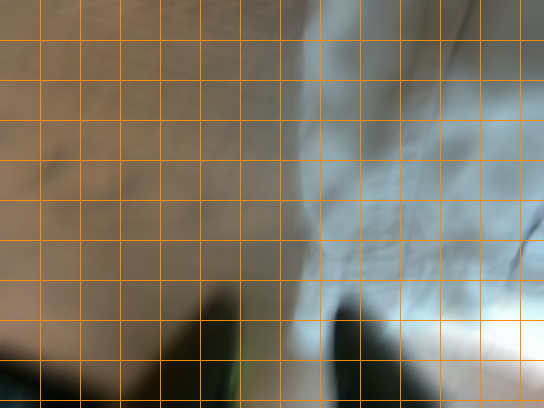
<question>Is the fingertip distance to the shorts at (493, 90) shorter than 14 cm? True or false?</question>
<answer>true</answer>
